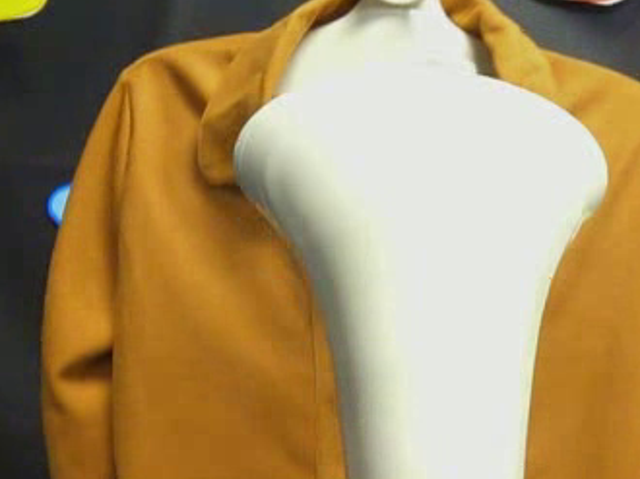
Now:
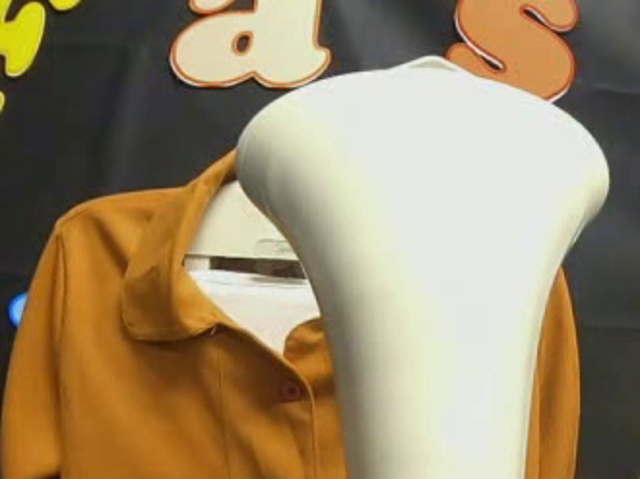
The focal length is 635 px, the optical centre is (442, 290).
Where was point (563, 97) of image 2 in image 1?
out of view
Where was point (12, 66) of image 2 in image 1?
out of view
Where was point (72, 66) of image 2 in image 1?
out of view
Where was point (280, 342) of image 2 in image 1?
hidden
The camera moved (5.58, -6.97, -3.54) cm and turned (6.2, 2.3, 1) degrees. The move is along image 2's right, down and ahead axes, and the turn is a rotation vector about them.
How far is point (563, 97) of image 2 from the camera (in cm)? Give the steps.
In image 1: out of view, so can't triangulate
Estimated depth ≈ 89.4 cm
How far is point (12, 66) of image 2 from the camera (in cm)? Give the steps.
In image 1: out of view, so can't triangulate
Estimated depth ≈ 74.3 cm
